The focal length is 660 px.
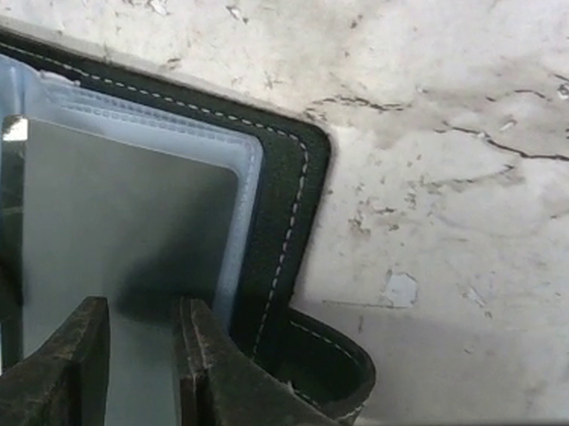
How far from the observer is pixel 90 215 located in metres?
0.154

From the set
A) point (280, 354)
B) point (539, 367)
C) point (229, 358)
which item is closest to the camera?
point (229, 358)

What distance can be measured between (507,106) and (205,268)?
70 mm

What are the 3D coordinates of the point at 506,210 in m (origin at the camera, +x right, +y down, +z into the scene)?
(0.038, 0.000, 0.122)

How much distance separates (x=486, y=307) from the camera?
0.424ft

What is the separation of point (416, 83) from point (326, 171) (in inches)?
0.95

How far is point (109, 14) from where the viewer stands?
14.3 centimetres

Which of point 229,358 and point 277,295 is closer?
point 229,358

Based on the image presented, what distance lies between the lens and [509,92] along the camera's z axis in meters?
0.116

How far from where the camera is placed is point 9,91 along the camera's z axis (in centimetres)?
15.4

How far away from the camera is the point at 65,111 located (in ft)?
0.490

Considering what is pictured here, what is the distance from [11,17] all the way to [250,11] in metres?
0.066

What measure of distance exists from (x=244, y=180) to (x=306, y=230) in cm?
1.7

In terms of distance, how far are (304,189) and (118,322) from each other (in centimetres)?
6.2

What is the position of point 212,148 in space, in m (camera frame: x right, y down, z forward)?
(-0.016, -0.014, 0.139)

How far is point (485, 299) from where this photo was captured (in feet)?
0.423

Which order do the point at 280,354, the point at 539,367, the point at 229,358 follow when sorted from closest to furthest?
the point at 229,358 < the point at 539,367 < the point at 280,354

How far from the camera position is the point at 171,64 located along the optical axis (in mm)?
140

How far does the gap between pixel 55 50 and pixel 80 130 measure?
0.020 m

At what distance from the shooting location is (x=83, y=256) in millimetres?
158

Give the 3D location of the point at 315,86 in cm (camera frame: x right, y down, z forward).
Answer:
(0.5, -2.4, 12.9)

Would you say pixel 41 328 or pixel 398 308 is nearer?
pixel 398 308

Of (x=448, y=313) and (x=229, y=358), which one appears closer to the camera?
(x=229, y=358)
